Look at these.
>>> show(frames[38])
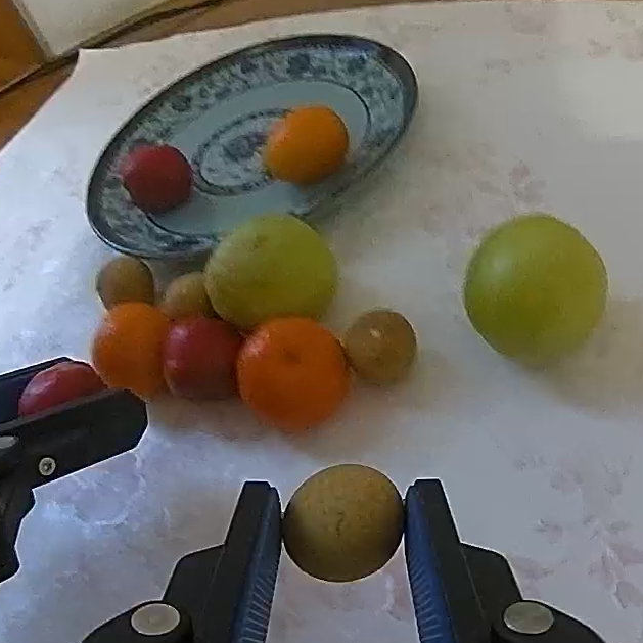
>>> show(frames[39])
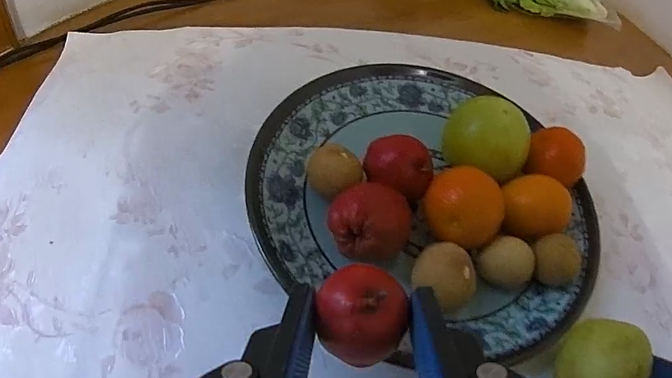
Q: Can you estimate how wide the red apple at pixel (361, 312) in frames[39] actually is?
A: It measures about 2.8 cm.
